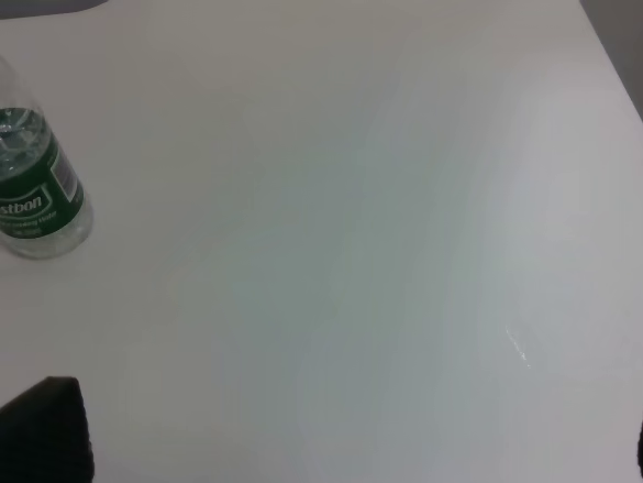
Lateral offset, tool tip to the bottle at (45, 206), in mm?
170 millimeters left

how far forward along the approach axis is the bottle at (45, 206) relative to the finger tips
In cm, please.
25 centimeters

